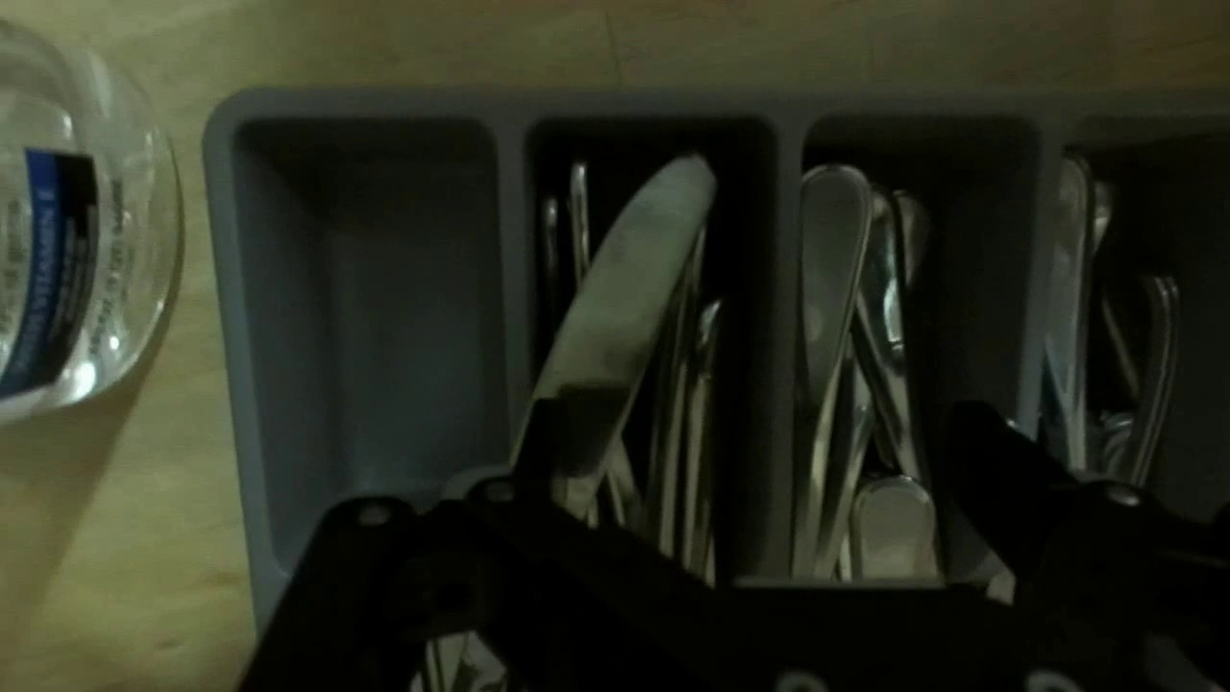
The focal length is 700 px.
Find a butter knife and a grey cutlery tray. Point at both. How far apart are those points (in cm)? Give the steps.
Butter knife: at (629, 278), depth ≈ 15.5 cm
Grey cutlery tray: at (370, 308), depth ≈ 20.6 cm
Offset across the image ≈ 7.5 cm
Depth offset = 20.6 − 15.5 = 5.1 cm
Straight-line distance = √(offset across the image² + depth offset²) = √(7.5² + 5.1²) = 9.1 cm
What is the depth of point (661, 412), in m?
0.177
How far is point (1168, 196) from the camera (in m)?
0.193
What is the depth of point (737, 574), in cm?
19.9
